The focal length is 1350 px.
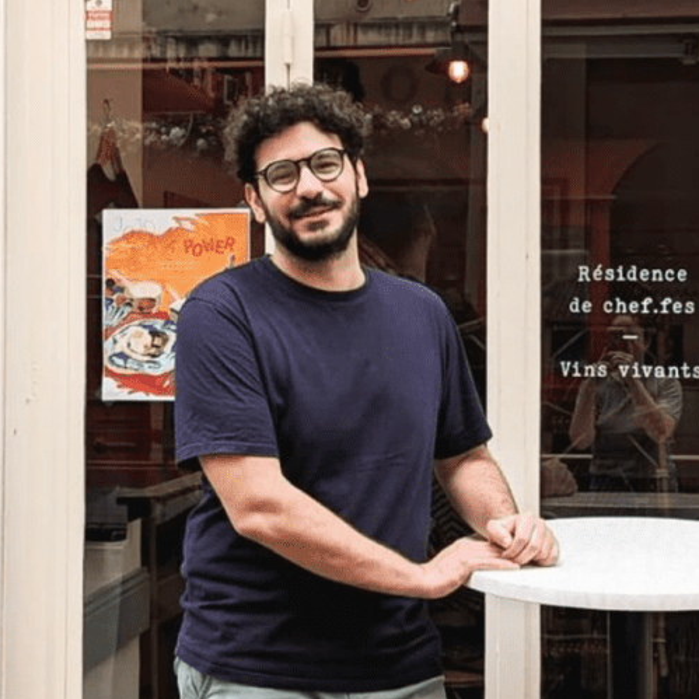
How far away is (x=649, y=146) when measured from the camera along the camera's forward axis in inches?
118

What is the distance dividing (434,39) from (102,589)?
4.91 ft

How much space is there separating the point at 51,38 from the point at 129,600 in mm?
1336

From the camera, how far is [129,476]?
3236 millimetres

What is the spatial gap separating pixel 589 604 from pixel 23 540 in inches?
60.4

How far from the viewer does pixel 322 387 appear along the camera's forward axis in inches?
94.4

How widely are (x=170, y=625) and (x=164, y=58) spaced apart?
133 centimetres

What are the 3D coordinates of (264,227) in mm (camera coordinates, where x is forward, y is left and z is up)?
(3154, 197, 283)

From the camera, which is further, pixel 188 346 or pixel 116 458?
pixel 116 458

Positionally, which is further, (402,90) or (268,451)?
(402,90)

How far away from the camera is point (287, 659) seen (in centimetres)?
239

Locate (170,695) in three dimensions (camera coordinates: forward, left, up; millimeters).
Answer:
(3231, 419, -812)

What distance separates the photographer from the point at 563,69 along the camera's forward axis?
303 centimetres

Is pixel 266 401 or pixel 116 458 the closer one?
pixel 266 401

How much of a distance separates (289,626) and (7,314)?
3.66 ft

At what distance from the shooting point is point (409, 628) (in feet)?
8.15

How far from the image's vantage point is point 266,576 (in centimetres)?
241

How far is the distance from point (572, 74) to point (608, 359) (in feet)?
2.13

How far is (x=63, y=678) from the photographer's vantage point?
10.6ft

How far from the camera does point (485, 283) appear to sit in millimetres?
3058

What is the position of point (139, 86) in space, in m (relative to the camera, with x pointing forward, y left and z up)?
(3.22, 0.49, 0.62)
